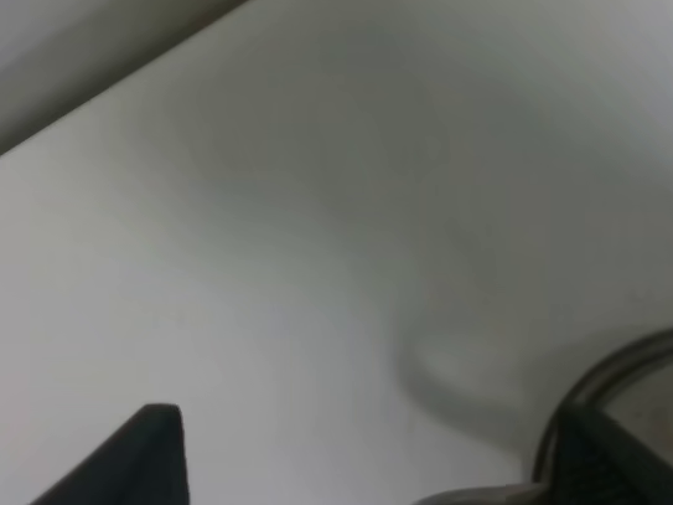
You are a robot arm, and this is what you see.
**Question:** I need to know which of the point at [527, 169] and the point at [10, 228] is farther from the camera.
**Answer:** The point at [10, 228]

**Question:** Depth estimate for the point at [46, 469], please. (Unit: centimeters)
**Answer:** About 24.5 cm

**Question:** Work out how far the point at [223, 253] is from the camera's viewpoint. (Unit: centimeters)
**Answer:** About 23.0 cm

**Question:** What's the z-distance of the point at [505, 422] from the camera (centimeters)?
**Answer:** About 20.7 cm

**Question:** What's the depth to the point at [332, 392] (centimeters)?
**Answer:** About 21.7 cm

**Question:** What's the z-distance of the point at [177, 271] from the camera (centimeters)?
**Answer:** About 23.4 cm

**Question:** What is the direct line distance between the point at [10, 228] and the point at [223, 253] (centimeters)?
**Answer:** About 7.8 cm

